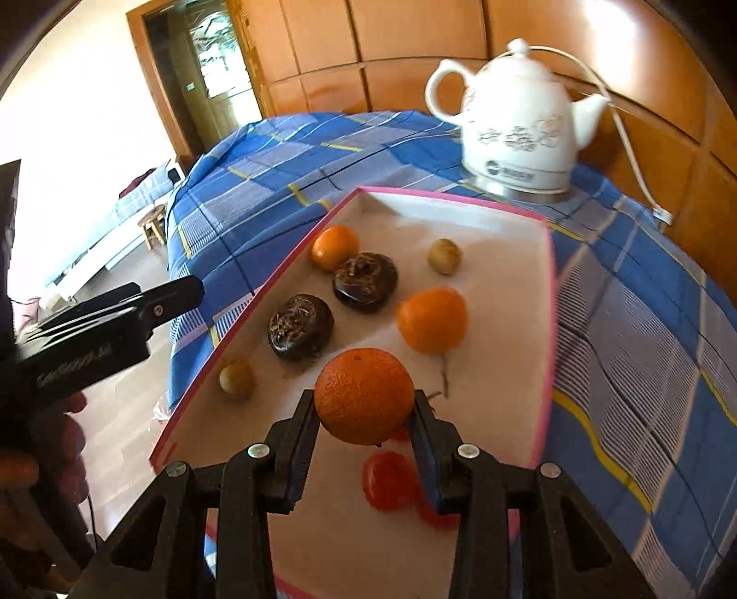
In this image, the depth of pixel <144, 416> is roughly 77.7cm.
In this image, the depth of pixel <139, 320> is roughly 8.4cm.
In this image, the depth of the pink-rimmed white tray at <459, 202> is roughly 22.8cm.
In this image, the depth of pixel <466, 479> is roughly 6.7cm.
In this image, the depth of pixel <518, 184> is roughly 25.3cm.
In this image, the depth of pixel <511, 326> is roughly 16.9cm.
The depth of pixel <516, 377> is 14.8cm.
